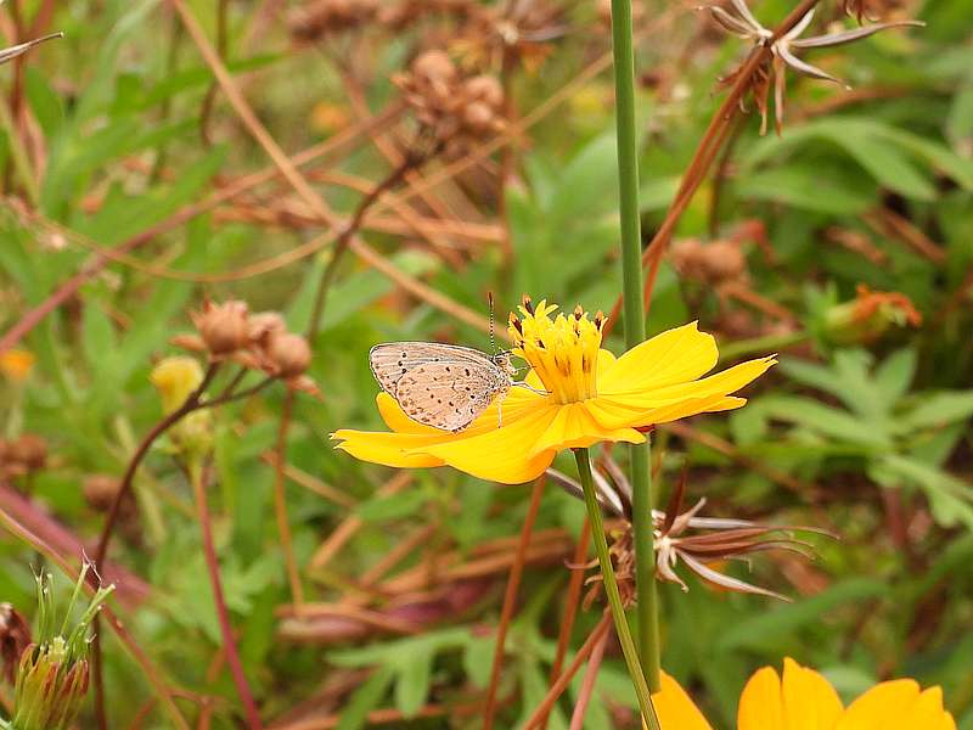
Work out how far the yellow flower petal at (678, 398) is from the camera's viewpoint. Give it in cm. Roughly 18.0 centimetres.
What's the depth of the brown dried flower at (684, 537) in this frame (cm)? Depth: 19.0 centimetres.
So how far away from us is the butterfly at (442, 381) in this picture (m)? About 0.196 metres from the camera.
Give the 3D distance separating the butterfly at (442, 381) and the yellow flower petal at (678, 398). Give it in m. Just about 0.029 metres.
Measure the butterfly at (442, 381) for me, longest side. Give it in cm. 1.7 centimetres or so.
